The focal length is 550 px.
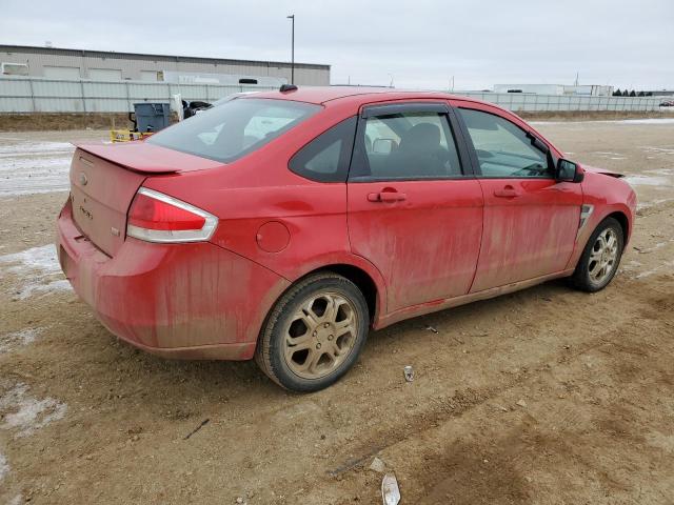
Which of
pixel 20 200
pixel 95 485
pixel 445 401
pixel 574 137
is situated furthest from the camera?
pixel 574 137

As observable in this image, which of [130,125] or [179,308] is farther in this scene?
[130,125]

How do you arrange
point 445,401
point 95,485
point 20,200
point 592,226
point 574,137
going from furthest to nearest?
point 574,137 → point 20,200 → point 592,226 → point 445,401 → point 95,485

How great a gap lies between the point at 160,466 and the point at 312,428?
0.76 meters

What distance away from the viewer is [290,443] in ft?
9.05

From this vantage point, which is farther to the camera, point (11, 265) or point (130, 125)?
point (130, 125)

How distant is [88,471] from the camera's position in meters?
2.52

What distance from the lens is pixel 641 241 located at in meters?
6.56

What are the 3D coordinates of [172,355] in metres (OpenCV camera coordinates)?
(-0.82, 0.51, 2.73)

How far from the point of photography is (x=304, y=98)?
11.1 feet

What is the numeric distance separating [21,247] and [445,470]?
488cm

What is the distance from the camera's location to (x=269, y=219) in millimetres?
2734

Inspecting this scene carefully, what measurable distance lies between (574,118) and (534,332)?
46.2 metres

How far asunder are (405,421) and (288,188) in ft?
4.56

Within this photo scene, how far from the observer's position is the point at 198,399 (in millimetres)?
3113

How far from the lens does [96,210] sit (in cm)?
299

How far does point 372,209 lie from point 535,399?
145cm

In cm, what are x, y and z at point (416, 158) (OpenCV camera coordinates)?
(49, -58, 341)

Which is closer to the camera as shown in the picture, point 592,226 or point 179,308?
point 179,308

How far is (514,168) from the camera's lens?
3965 mm

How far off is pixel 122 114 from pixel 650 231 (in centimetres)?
2561

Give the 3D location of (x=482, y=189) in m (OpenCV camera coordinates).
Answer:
(0.96, -0.41, 3.64)

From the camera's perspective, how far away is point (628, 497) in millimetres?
2461
